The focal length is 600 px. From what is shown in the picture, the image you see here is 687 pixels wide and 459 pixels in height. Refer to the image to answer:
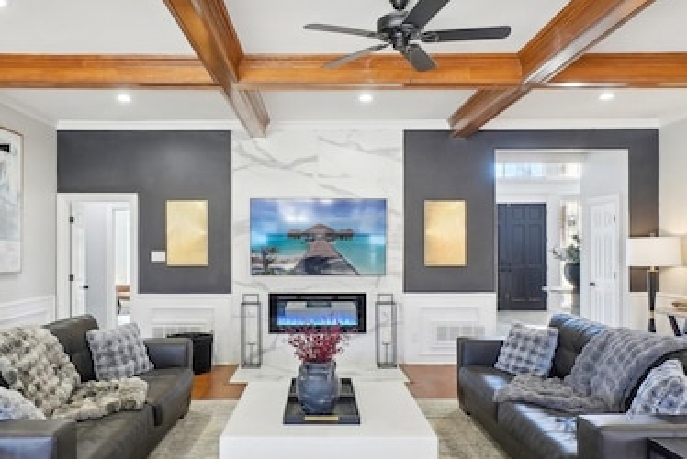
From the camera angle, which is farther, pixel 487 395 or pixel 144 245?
pixel 144 245

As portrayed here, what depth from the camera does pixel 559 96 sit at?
6.01 meters

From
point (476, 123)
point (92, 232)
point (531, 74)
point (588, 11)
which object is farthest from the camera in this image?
point (92, 232)

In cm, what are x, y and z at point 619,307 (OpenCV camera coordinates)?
(330, 95, 730)

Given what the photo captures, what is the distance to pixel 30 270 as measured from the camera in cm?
634

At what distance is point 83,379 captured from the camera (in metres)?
4.07

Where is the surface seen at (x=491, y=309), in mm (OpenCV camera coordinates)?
(1728, 950, 7106)

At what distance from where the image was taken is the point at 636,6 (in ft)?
11.2

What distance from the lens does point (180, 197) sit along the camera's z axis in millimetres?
7107

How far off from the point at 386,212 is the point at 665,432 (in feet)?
15.7

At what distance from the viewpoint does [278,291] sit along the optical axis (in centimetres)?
706

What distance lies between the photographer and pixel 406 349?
706 centimetres

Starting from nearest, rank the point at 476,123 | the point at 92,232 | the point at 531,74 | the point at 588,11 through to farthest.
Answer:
the point at 588,11 < the point at 531,74 < the point at 476,123 < the point at 92,232

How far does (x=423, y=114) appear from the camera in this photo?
6.81 m

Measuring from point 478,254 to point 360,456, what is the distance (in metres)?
4.54

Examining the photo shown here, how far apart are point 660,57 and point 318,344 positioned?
357cm

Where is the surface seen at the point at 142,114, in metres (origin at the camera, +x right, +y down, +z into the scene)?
(-2.24, -1.26, 6.72)

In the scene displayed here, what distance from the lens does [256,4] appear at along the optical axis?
3751mm

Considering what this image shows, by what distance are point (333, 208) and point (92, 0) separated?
386 cm

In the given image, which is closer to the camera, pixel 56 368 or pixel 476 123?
pixel 56 368

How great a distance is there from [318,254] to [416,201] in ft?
4.29

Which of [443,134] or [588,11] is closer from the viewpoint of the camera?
[588,11]

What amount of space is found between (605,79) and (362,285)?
3.40m
